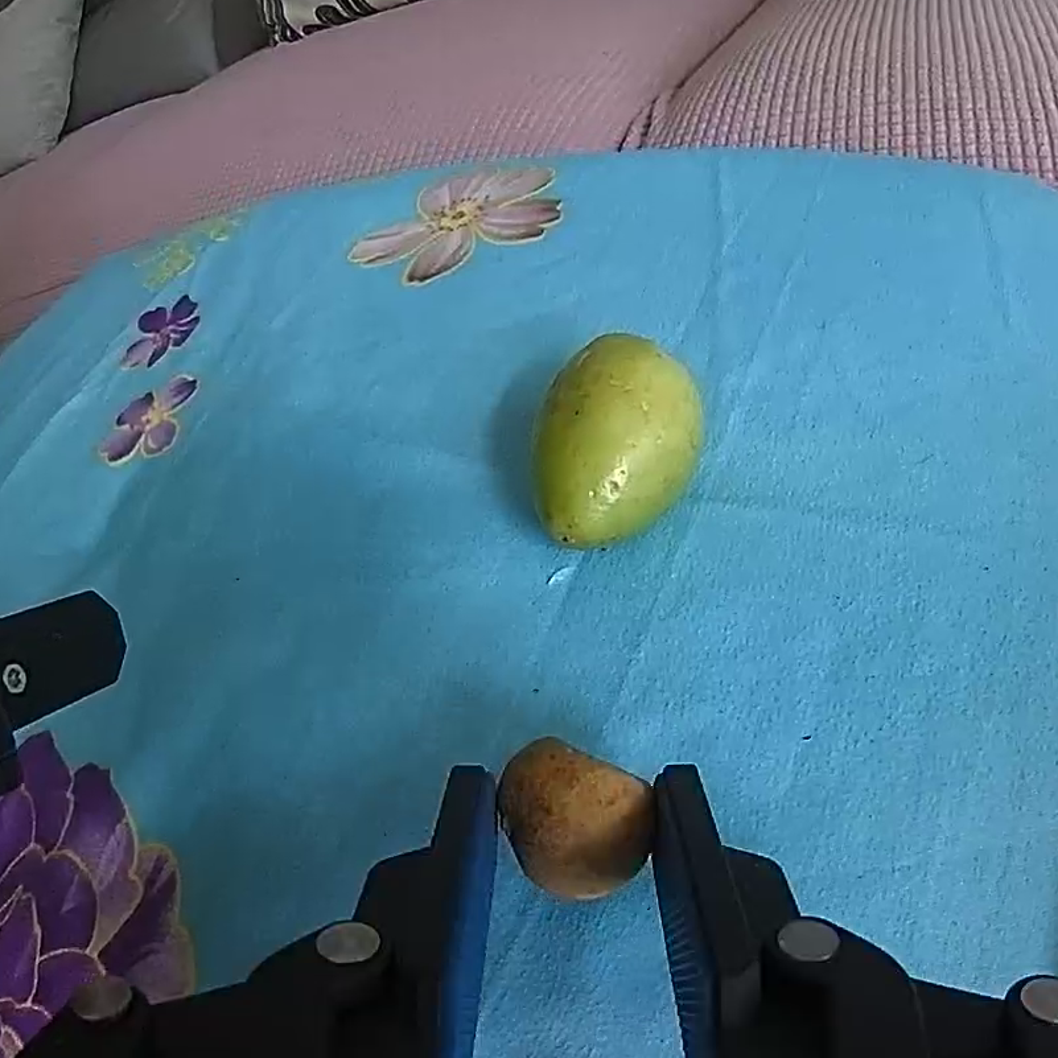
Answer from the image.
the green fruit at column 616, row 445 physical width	35 millimeters.
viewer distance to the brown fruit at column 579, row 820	110 millimeters.
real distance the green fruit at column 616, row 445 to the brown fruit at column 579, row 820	81 millimeters.
